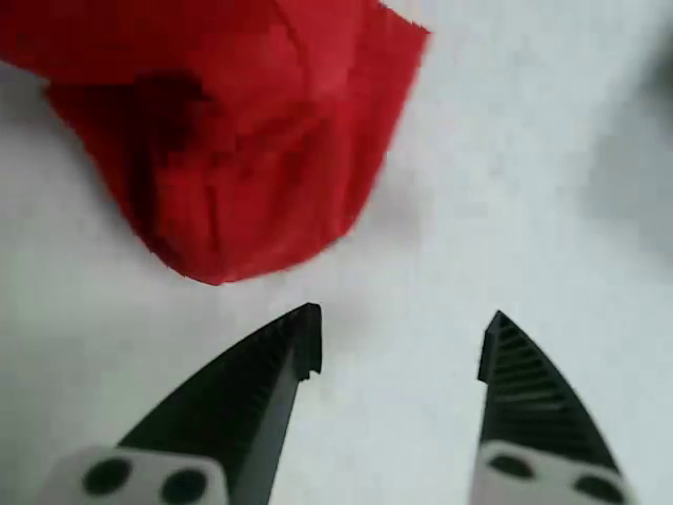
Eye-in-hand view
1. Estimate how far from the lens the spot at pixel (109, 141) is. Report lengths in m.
0.129 meters
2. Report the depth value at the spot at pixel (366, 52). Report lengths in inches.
5.3 inches
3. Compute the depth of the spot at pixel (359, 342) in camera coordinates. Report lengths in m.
0.154 meters
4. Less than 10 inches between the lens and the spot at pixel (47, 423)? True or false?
True
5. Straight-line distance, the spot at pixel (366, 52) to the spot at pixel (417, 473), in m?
0.136 meters
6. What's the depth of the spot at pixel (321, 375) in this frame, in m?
0.154 meters
